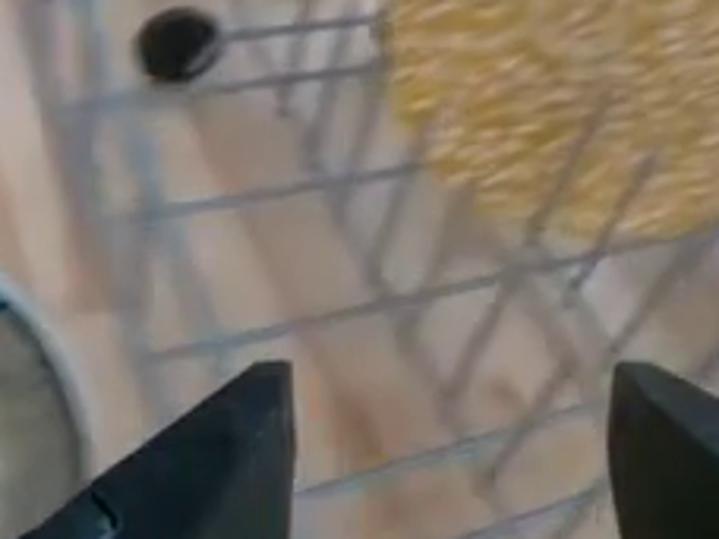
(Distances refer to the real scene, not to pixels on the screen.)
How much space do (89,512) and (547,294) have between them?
421mm

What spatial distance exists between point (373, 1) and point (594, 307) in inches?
8.93

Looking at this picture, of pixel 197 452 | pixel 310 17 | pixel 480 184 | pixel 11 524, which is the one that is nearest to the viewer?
pixel 197 452

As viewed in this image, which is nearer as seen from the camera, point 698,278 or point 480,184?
point 480,184

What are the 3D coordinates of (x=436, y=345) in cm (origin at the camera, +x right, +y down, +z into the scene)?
(3.4, 3.3, 45.0)

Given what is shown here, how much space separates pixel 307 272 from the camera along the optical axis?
0.46m

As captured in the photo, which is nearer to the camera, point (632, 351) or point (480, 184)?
point (480, 184)

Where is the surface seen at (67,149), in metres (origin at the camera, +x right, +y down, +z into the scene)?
(-0.134, -0.055, 0.476)

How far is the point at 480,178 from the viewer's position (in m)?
0.39

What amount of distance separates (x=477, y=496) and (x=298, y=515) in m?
0.07

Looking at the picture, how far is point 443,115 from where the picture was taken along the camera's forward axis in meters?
0.37

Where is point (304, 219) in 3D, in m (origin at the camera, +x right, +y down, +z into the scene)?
(-0.025, -0.024, 0.480)

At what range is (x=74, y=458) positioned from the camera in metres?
0.35

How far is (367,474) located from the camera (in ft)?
1.33

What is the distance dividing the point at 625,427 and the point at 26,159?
1.348ft

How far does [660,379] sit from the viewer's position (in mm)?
100

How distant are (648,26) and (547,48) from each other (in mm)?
36

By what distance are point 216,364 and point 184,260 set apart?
55 mm

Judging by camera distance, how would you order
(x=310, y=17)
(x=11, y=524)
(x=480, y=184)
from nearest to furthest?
(x=11, y=524) → (x=480, y=184) → (x=310, y=17)

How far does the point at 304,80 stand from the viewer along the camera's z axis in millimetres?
526

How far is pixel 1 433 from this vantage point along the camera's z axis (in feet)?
1.19

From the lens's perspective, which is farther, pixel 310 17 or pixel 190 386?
pixel 310 17

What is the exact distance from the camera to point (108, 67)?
51.1 centimetres
